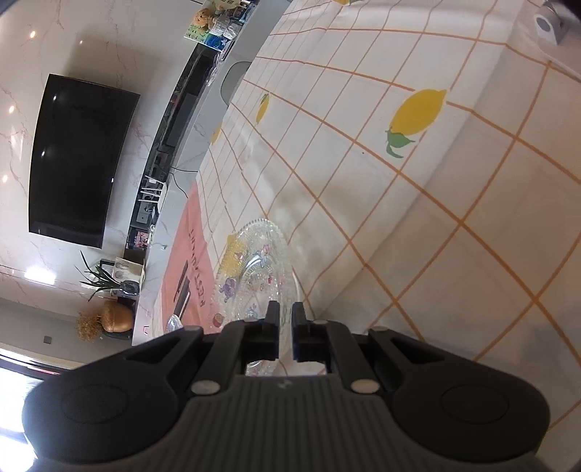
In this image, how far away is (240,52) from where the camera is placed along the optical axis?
1.220m

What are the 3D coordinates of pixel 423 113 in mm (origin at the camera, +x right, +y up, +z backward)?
(76, 73, -124)

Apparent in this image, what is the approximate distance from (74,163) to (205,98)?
3.171ft

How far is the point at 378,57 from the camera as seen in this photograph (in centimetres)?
15.8

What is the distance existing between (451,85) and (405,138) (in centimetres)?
4.3

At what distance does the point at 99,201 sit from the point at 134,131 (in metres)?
0.537

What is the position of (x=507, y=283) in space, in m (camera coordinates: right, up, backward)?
(0.086, -0.015, -0.079)

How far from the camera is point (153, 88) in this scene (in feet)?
4.441

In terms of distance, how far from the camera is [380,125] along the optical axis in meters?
0.150

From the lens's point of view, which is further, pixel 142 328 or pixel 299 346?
pixel 142 328

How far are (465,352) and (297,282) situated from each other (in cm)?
11.8

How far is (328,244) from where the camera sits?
17.0cm

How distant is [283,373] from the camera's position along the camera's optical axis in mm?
174

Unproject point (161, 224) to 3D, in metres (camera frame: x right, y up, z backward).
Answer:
(-0.842, 0.136, -1.698)

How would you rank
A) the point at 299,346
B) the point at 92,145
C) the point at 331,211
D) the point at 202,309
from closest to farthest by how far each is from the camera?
the point at 299,346 → the point at 331,211 → the point at 202,309 → the point at 92,145

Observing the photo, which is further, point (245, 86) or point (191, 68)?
point (191, 68)

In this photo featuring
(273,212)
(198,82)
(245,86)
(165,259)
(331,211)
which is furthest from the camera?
(165,259)

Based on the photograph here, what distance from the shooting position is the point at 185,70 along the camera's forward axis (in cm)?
138.8

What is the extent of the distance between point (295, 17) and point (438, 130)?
13.95 inches

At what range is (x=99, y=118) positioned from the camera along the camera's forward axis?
1231mm

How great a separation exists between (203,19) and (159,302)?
1537 millimetres

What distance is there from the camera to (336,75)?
0.197m

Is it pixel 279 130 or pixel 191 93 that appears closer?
pixel 279 130
